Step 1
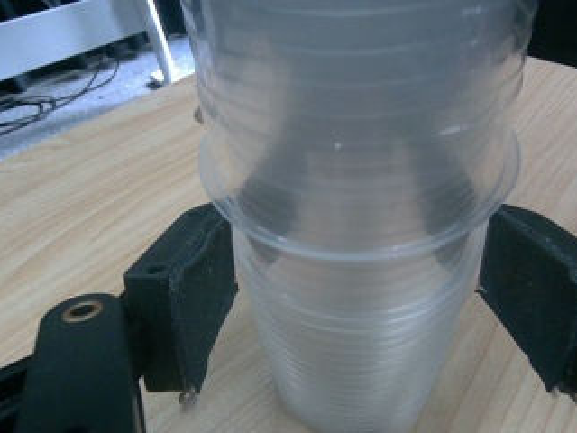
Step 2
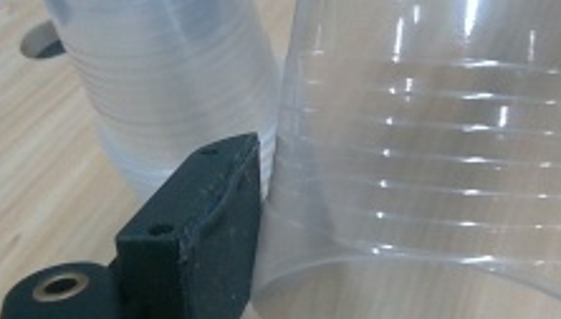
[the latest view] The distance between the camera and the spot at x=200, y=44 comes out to sixteen centimetres.
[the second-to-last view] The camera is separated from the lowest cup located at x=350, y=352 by ten centimetres.
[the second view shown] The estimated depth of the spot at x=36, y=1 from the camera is forty-seven centimetres.
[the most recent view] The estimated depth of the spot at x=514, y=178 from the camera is six centimetres.
